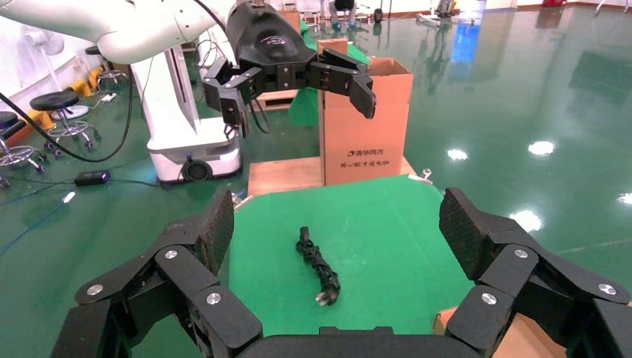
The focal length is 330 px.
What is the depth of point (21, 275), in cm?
169.7
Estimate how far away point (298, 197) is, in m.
0.956
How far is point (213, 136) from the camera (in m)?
2.274
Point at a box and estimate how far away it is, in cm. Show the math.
Pixel: (361, 141)
Opposite edges: (320, 122), (407, 119)
Size in pixels = sqrt((407 - 320)**2 + (122 - 119)**2) = 87 px
Actual size ~ 43.0 cm
Depth = focal length * actual size / size in pixels = 330 * 43.0 / 87 = 163.1 cm
